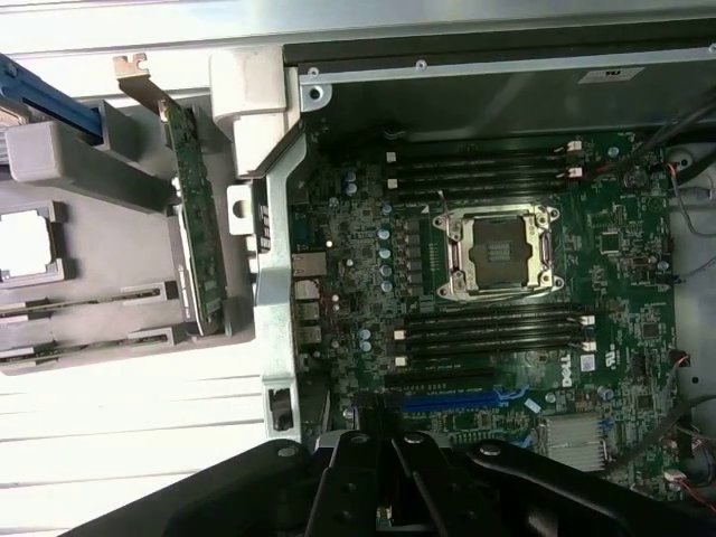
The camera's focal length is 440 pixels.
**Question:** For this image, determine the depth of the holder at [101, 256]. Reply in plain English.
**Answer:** It's about 36.0 cm away.

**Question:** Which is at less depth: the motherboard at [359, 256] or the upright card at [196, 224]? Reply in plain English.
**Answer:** Pretty sure it's the upright card.

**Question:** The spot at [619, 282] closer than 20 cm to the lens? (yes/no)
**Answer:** No.

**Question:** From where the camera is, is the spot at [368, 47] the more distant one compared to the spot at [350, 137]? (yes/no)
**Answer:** No.

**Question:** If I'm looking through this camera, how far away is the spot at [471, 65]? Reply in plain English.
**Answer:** About 20.3 cm.

